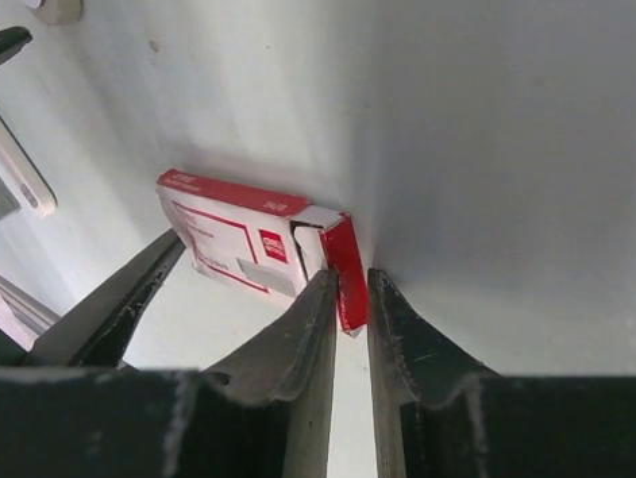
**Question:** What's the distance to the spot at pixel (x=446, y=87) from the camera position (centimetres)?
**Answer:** Roughly 9.5 centimetres.

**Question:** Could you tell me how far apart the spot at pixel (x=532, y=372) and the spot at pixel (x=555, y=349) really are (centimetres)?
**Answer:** Roughly 1.1 centimetres.

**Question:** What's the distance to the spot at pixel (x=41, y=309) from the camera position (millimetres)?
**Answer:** Roughly 591 millimetres.

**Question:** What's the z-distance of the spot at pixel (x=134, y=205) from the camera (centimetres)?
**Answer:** Roughly 23.9 centimetres.

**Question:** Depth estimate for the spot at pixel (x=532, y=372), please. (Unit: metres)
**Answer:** Roughly 0.118 metres.

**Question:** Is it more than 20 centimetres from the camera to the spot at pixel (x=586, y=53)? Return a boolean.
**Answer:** False

